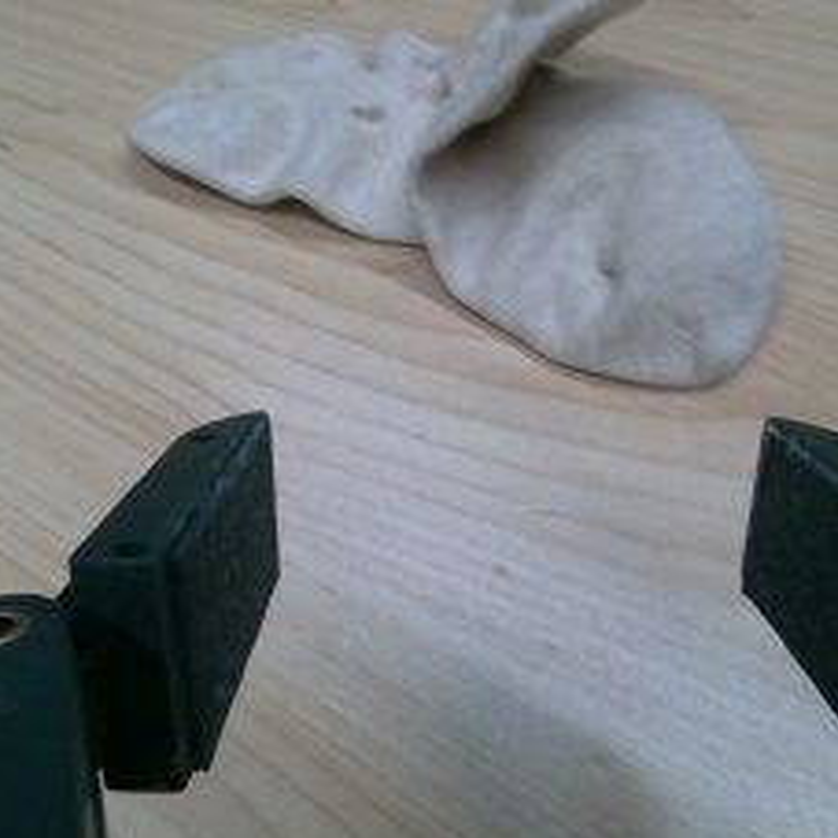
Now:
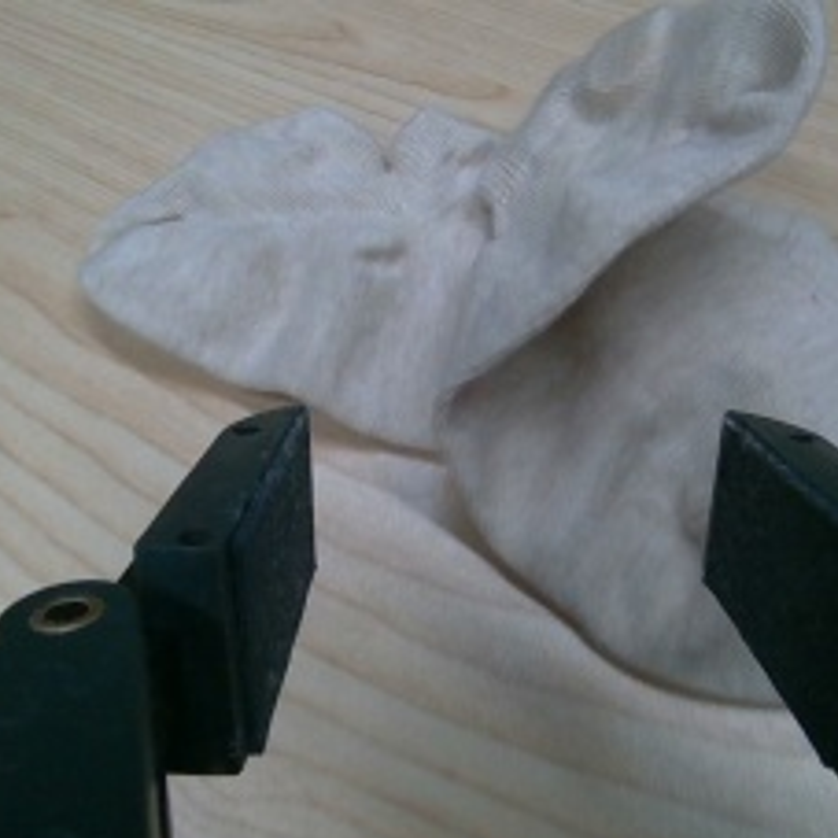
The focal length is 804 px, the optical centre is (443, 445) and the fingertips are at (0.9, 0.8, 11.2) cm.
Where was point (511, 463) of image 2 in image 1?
[468, 238]
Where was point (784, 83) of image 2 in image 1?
out of view
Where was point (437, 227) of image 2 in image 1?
[409, 104]
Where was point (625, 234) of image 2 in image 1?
[527, 47]
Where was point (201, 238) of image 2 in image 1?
[224, 102]
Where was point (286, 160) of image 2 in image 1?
[292, 59]
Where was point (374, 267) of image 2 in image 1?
[360, 122]
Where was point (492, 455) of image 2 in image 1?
[453, 232]
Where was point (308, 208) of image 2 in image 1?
[309, 88]
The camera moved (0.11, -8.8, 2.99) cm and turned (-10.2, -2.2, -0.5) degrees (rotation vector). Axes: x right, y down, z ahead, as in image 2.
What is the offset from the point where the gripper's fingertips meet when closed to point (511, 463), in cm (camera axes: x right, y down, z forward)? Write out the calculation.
Same point in image 1: (468, 238)
Lens distortion: small
Corrected for the turn = (468, 238) rotated by (10.2, 2.2, 0.5) degrees = (504, 76)
Disparity in y = 76 - 463 = -387 px
Pixels from centre = 76 - 445 = -369 px
Depth = (focal length * move down - pixels from centre * move ahead) / disparity = (804 * (-8.8) - (-369) * 2.99) / (-387) = (-7075.2 - (-1103.31)) / (-387) = -5971.89 / (-387) = 15.4 cm
Right of the camera = (x - centre x) * depth / focal length = (511 - 443) * 15.4 / 804 = 1.3 cm
Down from the camera = (y - centre y) * depth / focal length = (463 - 445) * 15.4 / 804 = 0.3 cm
Offset = (right, down, depth) - fingertips = (1.3, 0.3, 15.4) - (0.9, 0.8, 11.2) = (0.4, -0.5, 4.2) cm
Between the fingers? no
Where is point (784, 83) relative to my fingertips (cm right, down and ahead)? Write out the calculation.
Same point in image 1: out of view, so can't triangulate
Depth by eye: about 13.1 cm
Right of the camera = (x - centre x) * depth / focal length = (784 - 443) * 13.1 / 804 = 5.6 cm
Down from the camera = (y - centre y) * depth / focal length = (83 - 445) * 13.1 / 804 = -5.9 cm
Offset = (right, down, depth) - fingertips = (5.6, -5.9, 13.1) - (0.9, 0.8, 11.2) = (4.7, -6.7, 1.9) cm
Between the fingers? no
